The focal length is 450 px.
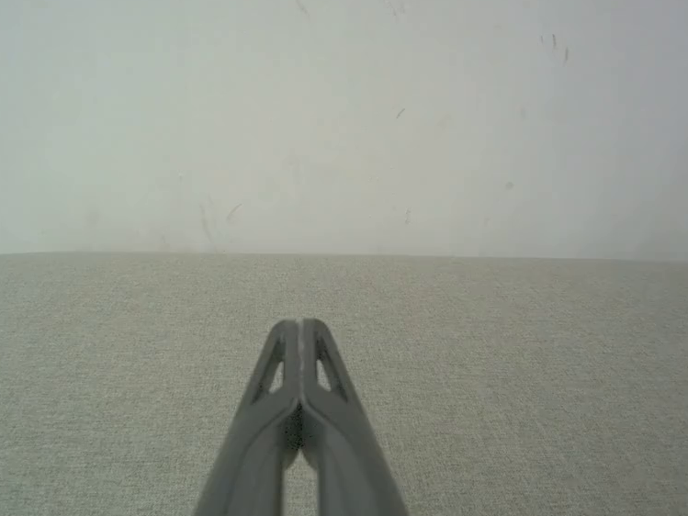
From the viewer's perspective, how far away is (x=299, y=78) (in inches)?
20.06

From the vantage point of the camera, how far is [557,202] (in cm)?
61.9

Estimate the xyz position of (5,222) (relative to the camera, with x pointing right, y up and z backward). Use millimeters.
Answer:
(-436, 46, -552)

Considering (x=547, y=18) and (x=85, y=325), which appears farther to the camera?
(x=547, y=18)

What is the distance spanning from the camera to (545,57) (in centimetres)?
52.7

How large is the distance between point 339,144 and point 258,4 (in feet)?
0.57

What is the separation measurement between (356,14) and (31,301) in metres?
0.42

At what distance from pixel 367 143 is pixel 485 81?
0.490 ft

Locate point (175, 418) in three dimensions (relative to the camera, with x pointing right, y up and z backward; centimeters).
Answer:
(-9.1, -8.7, -23.9)

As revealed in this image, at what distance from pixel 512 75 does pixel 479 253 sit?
0.23 m

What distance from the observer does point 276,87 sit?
1.678 feet

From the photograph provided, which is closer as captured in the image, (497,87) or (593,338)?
(593,338)

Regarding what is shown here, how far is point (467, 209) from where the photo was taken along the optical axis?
61.2cm

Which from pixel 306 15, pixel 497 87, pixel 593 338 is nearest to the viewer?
pixel 593 338

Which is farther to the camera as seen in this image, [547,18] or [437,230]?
[437,230]

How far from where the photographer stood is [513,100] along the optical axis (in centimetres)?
54.7

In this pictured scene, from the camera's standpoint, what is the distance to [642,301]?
1.323 feet

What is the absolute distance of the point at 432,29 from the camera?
500 mm

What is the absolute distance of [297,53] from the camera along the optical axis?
1.630 feet

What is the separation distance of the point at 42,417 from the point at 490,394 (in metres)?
0.25

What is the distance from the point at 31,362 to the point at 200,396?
12.0cm

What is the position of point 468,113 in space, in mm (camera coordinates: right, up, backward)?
(146, 170, -549)

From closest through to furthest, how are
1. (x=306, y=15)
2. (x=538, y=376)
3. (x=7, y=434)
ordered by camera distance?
(x=7, y=434), (x=538, y=376), (x=306, y=15)
